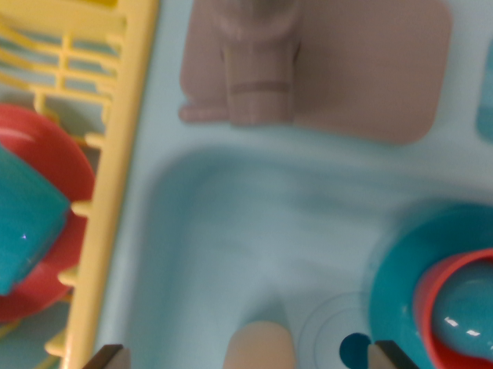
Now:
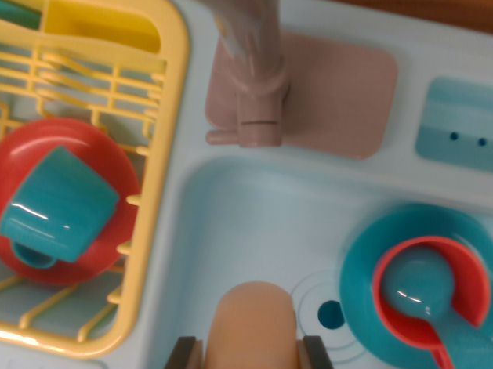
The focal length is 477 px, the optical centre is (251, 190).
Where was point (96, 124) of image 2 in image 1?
[40, 110]
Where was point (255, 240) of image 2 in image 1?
[256, 256]
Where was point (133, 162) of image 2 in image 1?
[90, 159]
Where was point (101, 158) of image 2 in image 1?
[49, 156]
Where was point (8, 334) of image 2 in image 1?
out of view
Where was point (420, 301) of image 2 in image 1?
[479, 334]
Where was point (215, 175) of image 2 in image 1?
[201, 173]
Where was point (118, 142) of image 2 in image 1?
[74, 135]
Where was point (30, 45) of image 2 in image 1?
out of view
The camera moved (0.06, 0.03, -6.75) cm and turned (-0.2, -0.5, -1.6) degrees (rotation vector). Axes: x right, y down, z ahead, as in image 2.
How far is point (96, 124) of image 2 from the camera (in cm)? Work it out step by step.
In image 1: (40, 110)
Lens distortion: small
Corrected for the turn = (40, 110) rotated by (0.2, 0.5, 1.6) degrees = (47, 103)
Shift in x = 47 - 96 = -49 px
Pixels from centre = 47 - 251 = -204 px
Depth = (focal length * move right - pixels from centre * move ahead) / shift = (477 * 0.06 - (-204) * (-6.75)) / (-49) = (28.62 - 1377) / (-49) = -1348.38 / (-49) = 27.5 cm
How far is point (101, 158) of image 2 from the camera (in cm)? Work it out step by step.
In image 1: (49, 156)
Lens distortion: small
Corrected for the turn = (49, 156) rotated by (0.2, 0.5, 1.6) degrees = (55, 149)
Shift in x = 55 - 101 = -46 px
Pixels from centre = 55 - 251 = -196 px
Depth = (focal length * move right - pixels from centre * move ahead) / shift = (477 * 0.06 - (-196) * (-6.75)) / (-46) = (28.62 - 1323) / (-46) = -1294.38 / (-46) = 28.1 cm
